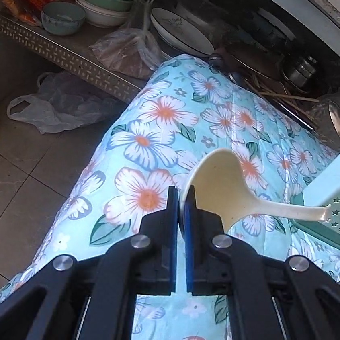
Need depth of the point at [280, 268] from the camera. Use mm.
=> Close to 72 mm.
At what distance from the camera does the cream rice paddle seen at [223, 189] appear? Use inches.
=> Roughly 5.5 in from the viewpoint.
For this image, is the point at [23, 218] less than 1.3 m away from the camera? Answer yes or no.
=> Yes
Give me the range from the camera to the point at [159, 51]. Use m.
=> The depth is 0.512 m.
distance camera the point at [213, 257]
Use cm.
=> Roughly 7.9 cm from the viewpoint.
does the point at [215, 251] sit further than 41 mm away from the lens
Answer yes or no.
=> Yes
